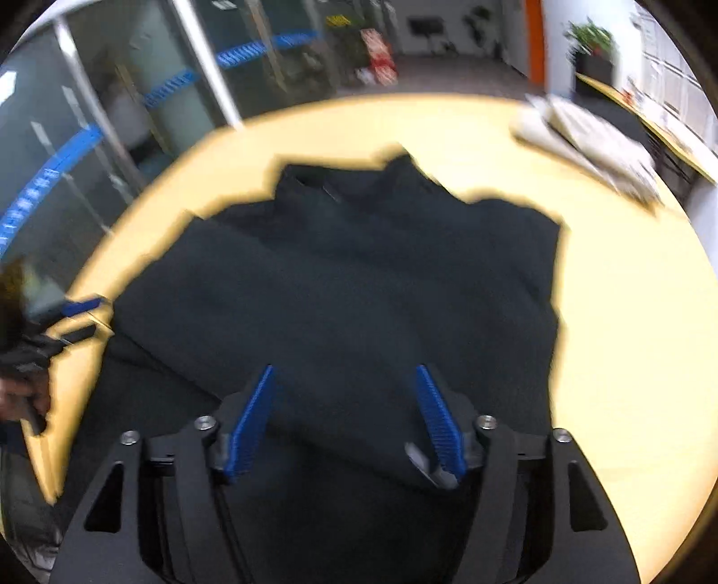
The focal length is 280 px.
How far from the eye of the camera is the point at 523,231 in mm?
210

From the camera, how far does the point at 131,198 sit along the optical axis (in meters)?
1.487

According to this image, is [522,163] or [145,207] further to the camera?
[145,207]

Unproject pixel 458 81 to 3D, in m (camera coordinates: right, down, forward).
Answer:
(1.885, -3.494, 3.216)

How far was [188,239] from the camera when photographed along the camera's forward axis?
30.6 cm

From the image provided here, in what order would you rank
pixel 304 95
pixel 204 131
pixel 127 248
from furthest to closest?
pixel 304 95 → pixel 204 131 → pixel 127 248

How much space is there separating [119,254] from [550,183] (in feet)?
2.874

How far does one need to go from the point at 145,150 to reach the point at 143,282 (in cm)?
299.0

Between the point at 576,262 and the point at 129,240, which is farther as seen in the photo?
the point at 129,240

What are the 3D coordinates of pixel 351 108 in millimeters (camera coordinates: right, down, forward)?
(23, -503, 623)

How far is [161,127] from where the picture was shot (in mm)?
2073

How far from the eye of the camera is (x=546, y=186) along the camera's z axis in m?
0.287

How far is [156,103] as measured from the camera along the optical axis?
5.932 feet

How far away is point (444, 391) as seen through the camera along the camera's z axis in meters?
0.090

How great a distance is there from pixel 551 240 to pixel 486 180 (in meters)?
0.153

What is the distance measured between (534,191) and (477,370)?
11.12 inches

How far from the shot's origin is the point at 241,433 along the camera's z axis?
0.072 meters

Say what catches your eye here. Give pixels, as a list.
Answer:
- jacket (359, 287)
